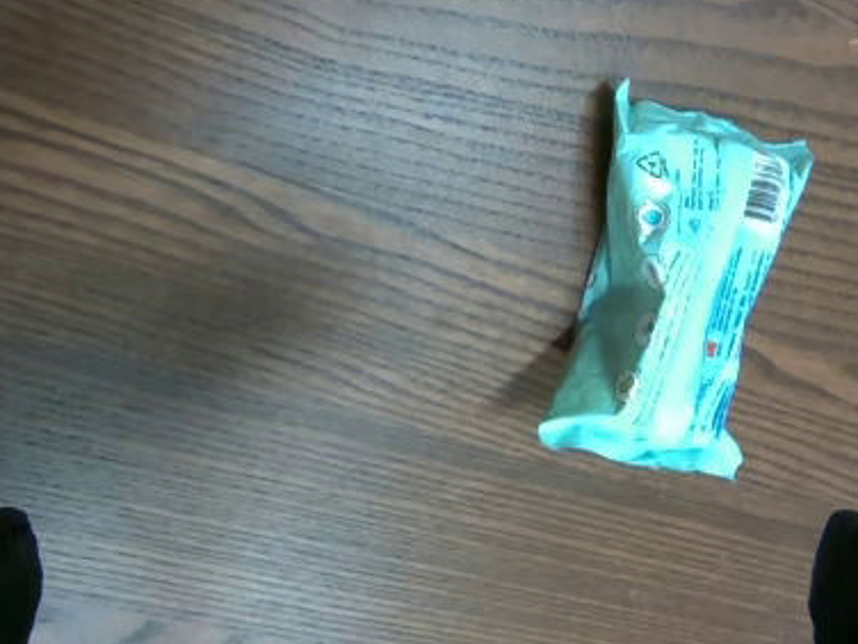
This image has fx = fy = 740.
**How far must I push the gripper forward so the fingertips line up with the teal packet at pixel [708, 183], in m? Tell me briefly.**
0.161 m ahead.

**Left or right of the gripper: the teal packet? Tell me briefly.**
I'd say right.

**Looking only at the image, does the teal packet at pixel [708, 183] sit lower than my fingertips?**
No.

